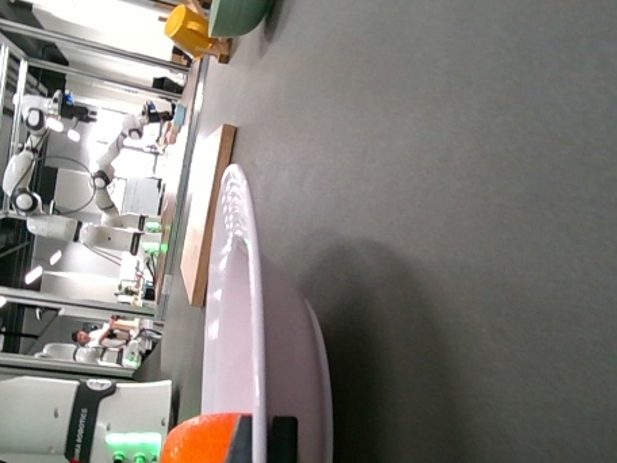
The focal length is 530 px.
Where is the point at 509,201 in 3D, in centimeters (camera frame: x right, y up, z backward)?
(5.1, 0.8, -13.7)

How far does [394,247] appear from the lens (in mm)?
192

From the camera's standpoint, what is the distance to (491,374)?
0.422ft

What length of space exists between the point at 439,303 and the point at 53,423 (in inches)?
28.21

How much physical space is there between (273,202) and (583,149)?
0.950ft

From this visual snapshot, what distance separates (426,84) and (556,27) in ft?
0.205

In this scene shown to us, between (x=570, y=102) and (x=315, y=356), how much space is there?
10.3 cm

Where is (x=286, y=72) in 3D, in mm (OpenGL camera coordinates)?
(-18, 127, -431)

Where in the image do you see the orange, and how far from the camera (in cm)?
[200, 452], 16.9 cm

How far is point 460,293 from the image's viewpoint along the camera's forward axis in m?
0.148

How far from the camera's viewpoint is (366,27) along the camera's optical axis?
0.268 m

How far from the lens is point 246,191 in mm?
201

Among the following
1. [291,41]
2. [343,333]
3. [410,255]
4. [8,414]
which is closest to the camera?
[410,255]

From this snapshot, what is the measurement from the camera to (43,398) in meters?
0.709

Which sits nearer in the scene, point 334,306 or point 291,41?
point 334,306

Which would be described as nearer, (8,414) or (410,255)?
(410,255)

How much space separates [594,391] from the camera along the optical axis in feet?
0.328

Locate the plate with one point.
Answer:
(237, 307)

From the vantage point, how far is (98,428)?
0.719m
